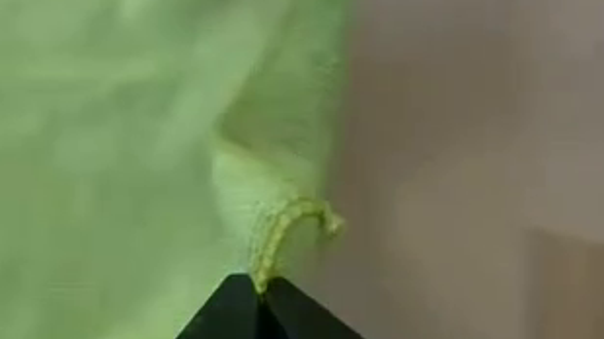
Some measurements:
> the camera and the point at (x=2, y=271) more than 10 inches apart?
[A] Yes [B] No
[B]
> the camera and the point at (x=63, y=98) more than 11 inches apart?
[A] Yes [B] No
[B]
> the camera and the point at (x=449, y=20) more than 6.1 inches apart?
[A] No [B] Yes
[B]
